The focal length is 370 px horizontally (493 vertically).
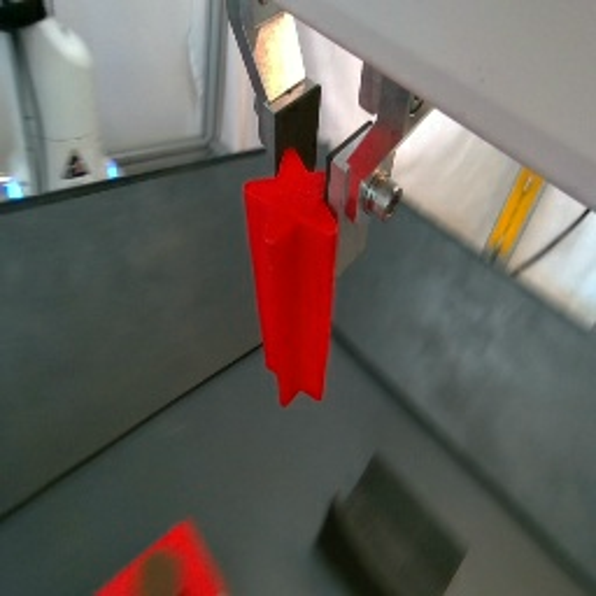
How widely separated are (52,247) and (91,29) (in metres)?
0.577

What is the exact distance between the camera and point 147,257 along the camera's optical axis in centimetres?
44.9

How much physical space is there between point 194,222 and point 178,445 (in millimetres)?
217

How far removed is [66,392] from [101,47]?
2.194 feet

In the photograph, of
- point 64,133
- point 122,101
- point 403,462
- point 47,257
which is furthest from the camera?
point 122,101

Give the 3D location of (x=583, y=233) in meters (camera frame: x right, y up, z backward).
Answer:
(0.430, 0.074, -0.531)

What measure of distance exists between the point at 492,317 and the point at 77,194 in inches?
21.74

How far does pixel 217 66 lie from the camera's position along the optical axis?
94.7cm

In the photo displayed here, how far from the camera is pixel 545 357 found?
48.6cm

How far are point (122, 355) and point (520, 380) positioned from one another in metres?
0.512

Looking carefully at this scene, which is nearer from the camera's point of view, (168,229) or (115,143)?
(168,229)

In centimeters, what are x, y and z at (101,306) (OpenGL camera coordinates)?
(-21.4, -0.5, -41.0)

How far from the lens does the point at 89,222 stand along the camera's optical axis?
40.9cm

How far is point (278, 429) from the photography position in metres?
0.470

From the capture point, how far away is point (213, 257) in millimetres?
507

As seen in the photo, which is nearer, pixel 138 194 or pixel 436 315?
pixel 138 194

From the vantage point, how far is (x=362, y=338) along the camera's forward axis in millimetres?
580

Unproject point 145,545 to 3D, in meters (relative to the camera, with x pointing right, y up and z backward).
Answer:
(-0.143, -0.181, -0.355)

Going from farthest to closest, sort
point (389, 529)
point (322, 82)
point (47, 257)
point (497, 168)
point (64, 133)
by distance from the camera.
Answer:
1. point (322, 82)
2. point (497, 168)
3. point (64, 133)
4. point (389, 529)
5. point (47, 257)

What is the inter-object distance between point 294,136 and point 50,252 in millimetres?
354

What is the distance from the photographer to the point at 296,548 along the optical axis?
38.4 centimetres

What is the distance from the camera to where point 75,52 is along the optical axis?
0.490 m

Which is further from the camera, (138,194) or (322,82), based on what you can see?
(322,82)
